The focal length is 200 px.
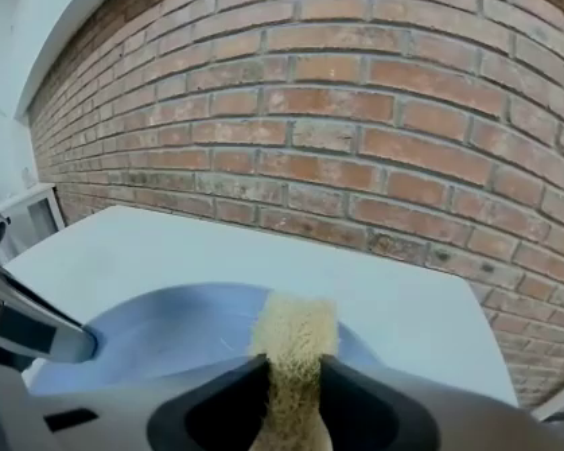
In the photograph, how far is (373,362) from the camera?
4.79 inches

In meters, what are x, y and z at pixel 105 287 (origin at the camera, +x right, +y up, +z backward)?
(-0.246, -0.076, -0.225)

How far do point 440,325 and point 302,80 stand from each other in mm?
425

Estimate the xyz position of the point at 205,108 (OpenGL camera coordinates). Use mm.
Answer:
(-170, 264, -421)

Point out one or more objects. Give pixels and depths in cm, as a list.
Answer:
- sponge [294,377]: 9.0 cm
- plate [163,330]: 14.9 cm

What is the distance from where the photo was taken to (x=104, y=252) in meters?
0.29

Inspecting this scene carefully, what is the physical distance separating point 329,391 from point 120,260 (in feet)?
1.14

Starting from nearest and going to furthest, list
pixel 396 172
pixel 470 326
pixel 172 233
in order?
pixel 470 326 → pixel 396 172 → pixel 172 233

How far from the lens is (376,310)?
20.2cm

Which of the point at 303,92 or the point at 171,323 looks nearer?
the point at 171,323

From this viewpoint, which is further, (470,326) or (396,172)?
(396,172)

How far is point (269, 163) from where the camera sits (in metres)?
0.41

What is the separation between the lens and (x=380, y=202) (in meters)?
0.35

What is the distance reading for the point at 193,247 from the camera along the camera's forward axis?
1.032 ft

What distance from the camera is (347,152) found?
34.6 cm

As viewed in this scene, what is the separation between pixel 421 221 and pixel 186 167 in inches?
21.60

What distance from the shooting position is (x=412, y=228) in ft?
1.12

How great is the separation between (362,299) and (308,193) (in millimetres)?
243
